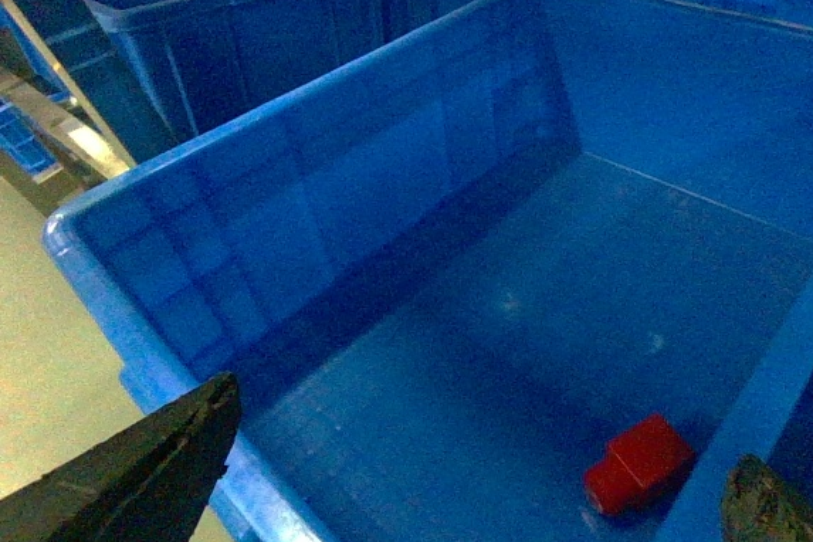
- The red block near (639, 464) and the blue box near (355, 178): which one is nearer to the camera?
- The red block.
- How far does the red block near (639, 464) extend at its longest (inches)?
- 2.5 in.
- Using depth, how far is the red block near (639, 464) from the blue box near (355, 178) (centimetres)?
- 27.4 cm.
